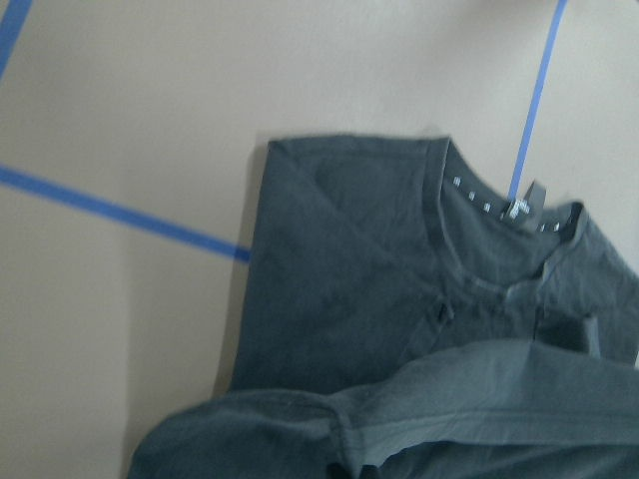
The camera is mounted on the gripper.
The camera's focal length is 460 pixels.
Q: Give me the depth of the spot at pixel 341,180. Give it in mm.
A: around 346 mm
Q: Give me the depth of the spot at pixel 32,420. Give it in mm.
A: around 268 mm
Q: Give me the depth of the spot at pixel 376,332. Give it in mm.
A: around 360 mm
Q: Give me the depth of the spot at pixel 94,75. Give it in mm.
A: around 277 mm
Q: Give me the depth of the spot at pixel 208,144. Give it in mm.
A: around 308 mm
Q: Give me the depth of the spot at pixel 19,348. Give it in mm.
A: around 264 mm
